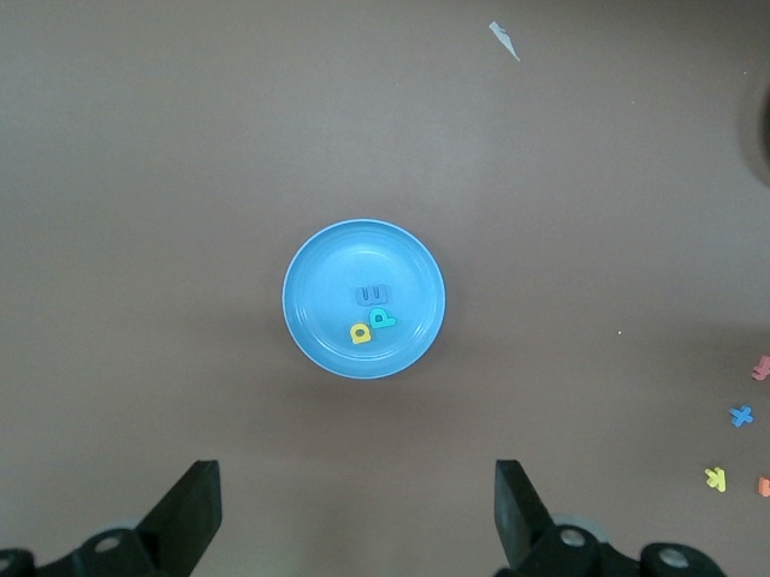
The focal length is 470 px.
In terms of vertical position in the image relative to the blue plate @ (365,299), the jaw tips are further down.
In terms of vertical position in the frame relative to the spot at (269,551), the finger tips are further up.
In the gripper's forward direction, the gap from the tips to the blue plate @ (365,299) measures 42.8 centimetres.
